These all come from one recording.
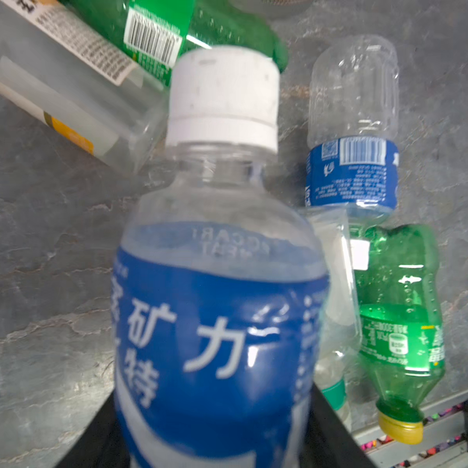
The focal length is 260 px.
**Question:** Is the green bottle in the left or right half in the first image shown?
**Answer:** right

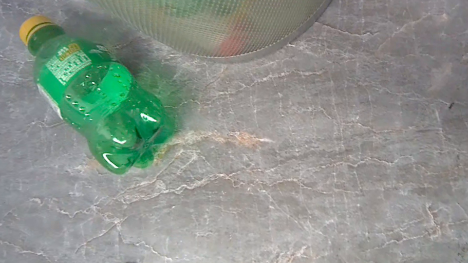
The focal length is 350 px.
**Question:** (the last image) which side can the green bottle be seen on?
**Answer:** left

